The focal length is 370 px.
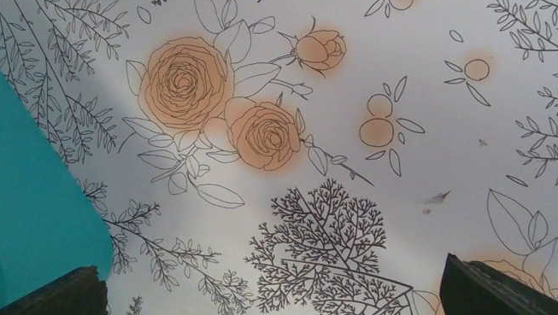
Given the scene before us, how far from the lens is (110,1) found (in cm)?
15.8

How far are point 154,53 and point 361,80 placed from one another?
0.286ft

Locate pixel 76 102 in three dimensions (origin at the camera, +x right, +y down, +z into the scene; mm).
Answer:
(-90, -25, 160)

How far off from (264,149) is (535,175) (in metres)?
0.099

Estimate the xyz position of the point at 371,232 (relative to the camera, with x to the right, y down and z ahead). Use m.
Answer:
(0.035, 0.028, 0.140)

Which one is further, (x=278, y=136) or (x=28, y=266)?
(x=278, y=136)

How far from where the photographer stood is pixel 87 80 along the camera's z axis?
0.159m

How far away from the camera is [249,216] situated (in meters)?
0.147

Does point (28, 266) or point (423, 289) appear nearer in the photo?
point (28, 266)

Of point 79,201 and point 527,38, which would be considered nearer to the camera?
point 527,38

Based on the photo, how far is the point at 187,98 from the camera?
0.498 feet

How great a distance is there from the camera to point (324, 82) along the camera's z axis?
14.3 centimetres

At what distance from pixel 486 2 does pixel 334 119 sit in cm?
7.0

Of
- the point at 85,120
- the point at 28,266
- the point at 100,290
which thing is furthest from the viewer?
the point at 85,120

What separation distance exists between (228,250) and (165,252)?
27mm

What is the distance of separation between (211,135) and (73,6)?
0.087 metres

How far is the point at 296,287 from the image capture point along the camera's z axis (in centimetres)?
14.4

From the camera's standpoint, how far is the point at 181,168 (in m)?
0.152

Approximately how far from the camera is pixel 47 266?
0.120 m

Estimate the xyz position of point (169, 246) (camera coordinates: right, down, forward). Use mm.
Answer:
(-46, 37, 152)

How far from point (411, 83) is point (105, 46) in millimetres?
129

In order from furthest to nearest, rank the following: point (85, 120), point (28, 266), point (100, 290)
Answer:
point (85, 120)
point (28, 266)
point (100, 290)

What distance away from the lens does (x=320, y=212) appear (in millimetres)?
143
